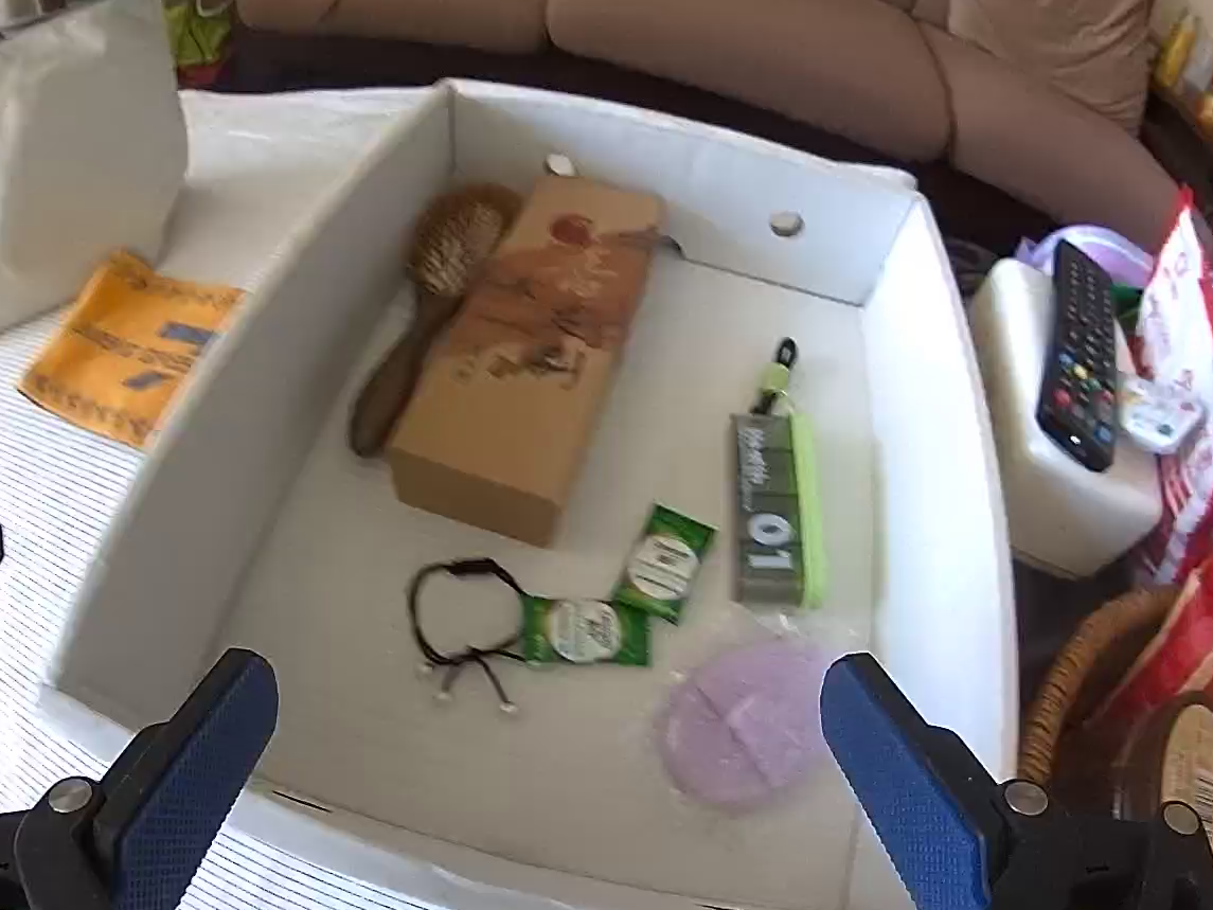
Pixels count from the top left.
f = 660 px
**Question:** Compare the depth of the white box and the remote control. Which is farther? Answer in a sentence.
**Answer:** Comparing the remote control and the white box, the more distant object is the white box.

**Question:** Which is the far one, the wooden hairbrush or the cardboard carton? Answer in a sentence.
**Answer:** Seen from the camera, of the wooden hairbrush and the cardboard carton the further one is the wooden hairbrush.

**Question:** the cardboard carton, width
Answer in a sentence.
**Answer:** The estimated width of the cardboard carton is 8.4 centimetres.

